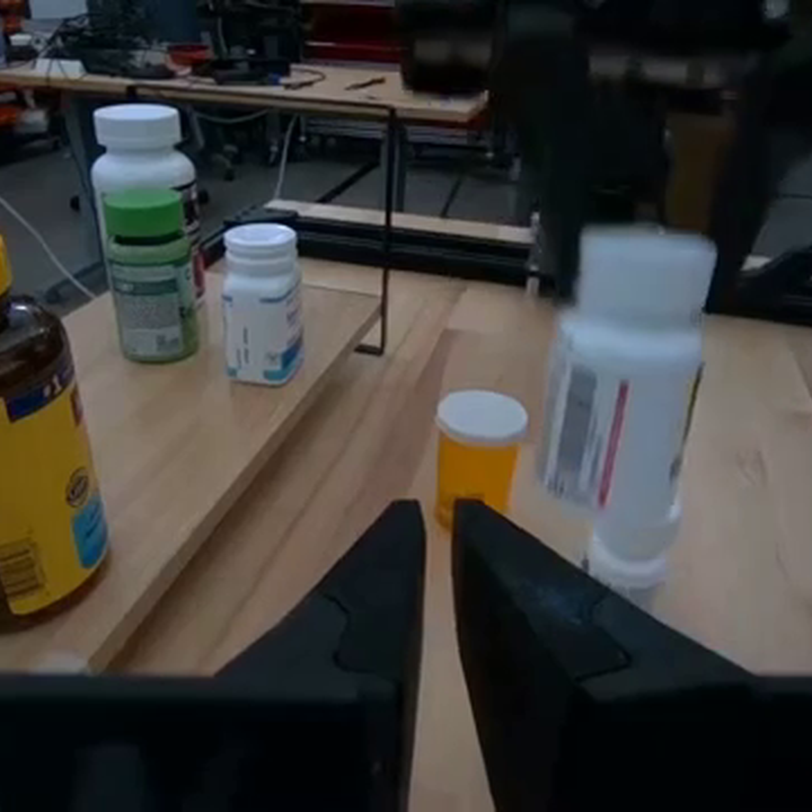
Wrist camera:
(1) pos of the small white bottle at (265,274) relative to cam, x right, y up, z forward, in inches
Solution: (-2.5, 3.0, 15.6)
